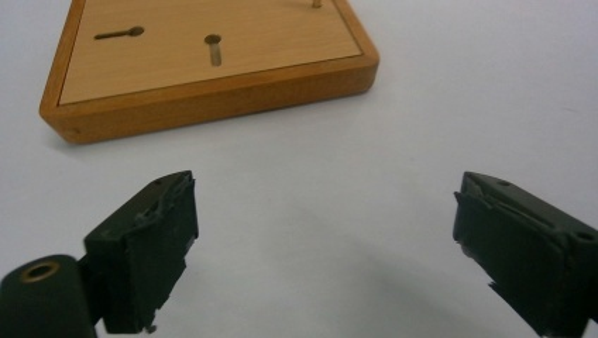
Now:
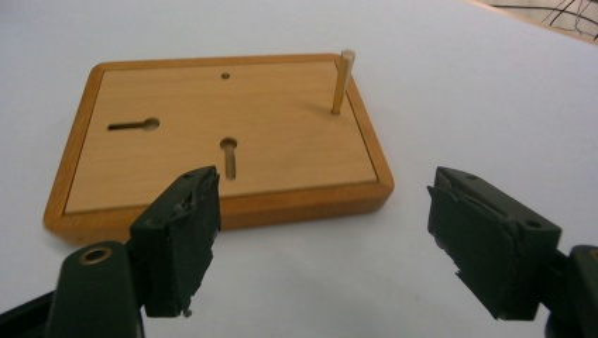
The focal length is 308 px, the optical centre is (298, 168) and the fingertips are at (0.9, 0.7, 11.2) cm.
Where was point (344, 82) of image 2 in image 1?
out of view
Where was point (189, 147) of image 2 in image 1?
[175, 45]
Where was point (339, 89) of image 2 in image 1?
out of view
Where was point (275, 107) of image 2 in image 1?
[257, 7]
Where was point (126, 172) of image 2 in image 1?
[115, 69]
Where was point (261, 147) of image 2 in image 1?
[245, 38]
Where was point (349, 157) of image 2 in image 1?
[332, 38]
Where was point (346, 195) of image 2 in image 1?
[331, 67]
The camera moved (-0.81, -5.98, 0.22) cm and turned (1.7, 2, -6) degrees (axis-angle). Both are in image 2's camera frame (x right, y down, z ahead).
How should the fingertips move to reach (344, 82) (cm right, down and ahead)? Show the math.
Same point in image 1: out of view, so can't triangulate
Depth: about 17.5 cm
Right of the camera = (x - centre x) * depth / focal length = (344 - 298) * 17.5 / 308 = 2.6 cm
Down from the camera = (y - centre y) * depth / focal length = (82 - 168) * 17.5 / 308 = -4.9 cm
Offset = (right, down, depth) - fingertips = (2.6, -4.9, 17.5) - (0.9, 0.7, 11.2) = (1.7, -5.6, 6.3) cm
Between the fingers? no
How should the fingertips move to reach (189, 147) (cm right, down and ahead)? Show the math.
Same point in image 1: (175, 45)
Lens distortion: small
Corrected for the turn = (175, 45) rotated by (-1.7, -2, 6) degrees = (177, 41)
Shift in y = 41 - 147 = -106 px
Pixels from centre = 41 - 168 = -127 px
Depth = (focal length * move down - pixels from centre * move ahead) / shift = (308 * (-5.98) - (-127) * 0.22) / (-106) = (-1841.84 - (-27.94)) / (-106) = -1813.9 / (-106) = 17.1 cm
Right of the camera = (x - centre x) * depth / focal length = (189 - 298) * 17.1 / 308 = -6.1 cm
Down from the camera = (y - centre y) * depth / focal length = (147 - 168) * 17.1 / 308 = -1.2 cm
Offset = (right, down, depth) - fingertips = (-6.1, -1.2, 17.1) - (0.9, 0.7, 11.2) = (-7.0, -1.9, 5.9) cm
Between the fingers? no
